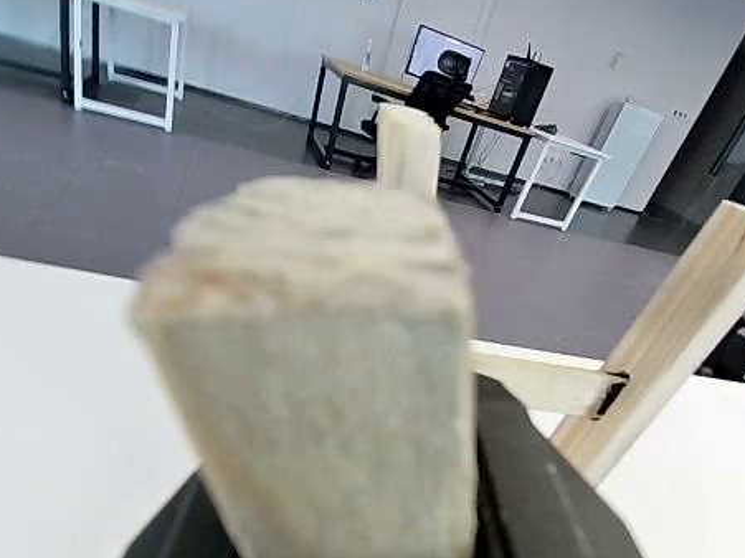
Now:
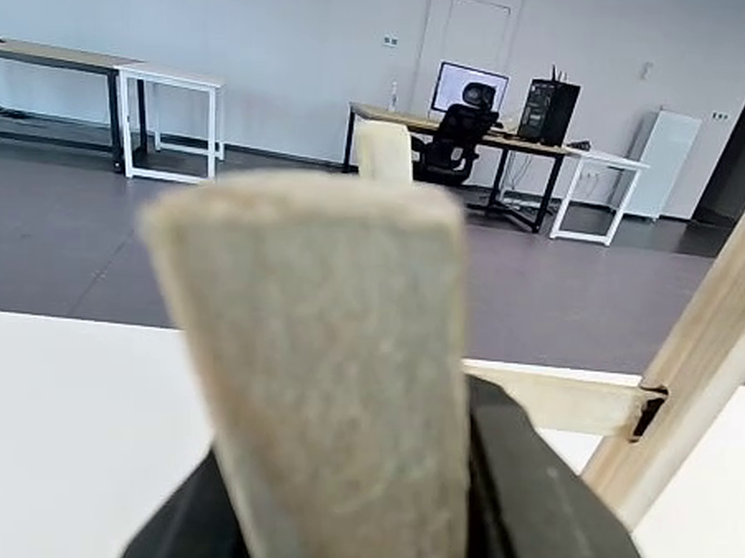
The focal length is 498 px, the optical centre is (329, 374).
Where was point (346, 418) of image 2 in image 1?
moved
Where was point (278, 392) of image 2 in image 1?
moved
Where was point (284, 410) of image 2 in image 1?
moved
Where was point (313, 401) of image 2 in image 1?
moved
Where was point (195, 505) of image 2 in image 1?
on the gripper
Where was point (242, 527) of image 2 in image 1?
on the gripper
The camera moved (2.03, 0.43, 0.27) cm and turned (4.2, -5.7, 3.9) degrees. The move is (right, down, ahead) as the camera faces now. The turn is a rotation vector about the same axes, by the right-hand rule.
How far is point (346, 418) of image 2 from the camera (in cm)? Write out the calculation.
In image 1: it moved, so can't triangulate
Estimated depth ≈ 5.5 cm
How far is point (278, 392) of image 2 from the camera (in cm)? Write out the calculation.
In image 1: it moved, so can't triangulate
Estimated depth ≈ 5.4 cm
